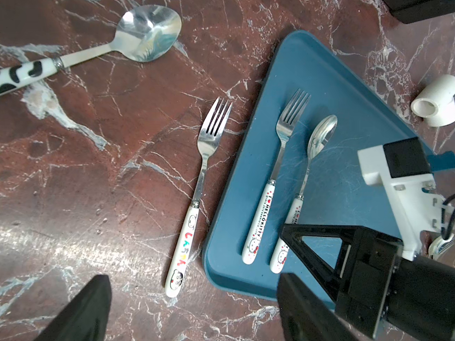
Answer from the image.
Question: how much further does the gripper need to advance to be level with the cow-patterned spoon at pixel (4,80)
No need to be exact.
Answer: It's 9 centimetres.

Question: How much should the hand move in the plane at right angles to the fingers to point right at the cow-patterned spoon at pixel (4,80)? No need to be exact.
Answer: The move is 12 centimetres to the left and 6 centimetres up.

